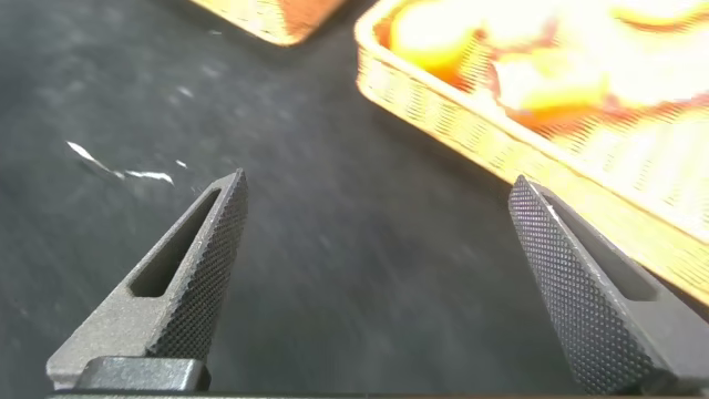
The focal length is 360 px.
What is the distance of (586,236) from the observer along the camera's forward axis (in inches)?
3.75

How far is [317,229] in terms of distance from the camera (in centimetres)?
31.5

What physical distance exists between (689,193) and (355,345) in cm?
31.0

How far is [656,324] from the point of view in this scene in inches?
2.83

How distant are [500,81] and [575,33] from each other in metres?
0.168

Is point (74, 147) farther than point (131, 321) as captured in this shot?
Yes

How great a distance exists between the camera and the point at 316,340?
0.912 feet

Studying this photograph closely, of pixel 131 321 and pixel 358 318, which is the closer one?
pixel 131 321

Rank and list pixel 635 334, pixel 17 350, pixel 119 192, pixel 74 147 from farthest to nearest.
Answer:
1. pixel 74 147
2. pixel 119 192
3. pixel 17 350
4. pixel 635 334

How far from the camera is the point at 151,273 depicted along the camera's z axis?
84mm

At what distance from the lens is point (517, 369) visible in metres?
0.260

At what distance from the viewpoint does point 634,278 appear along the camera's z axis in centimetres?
8.4

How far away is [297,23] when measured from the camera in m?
0.398

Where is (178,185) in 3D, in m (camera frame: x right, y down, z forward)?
(-0.165, -0.017, 0.342)

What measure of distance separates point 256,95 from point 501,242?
28.2 centimetres

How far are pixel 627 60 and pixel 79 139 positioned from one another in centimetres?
56.8

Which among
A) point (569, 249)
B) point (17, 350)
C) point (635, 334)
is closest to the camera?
point (635, 334)

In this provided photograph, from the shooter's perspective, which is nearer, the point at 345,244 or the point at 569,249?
the point at 569,249

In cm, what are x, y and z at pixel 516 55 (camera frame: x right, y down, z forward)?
(13.5, -12.1, 29.4)

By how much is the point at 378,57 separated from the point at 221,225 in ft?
0.833

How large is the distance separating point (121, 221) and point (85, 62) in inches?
8.77

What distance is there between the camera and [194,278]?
83mm

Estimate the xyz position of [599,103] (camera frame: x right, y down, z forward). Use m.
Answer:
(0.202, -0.081, 0.290)
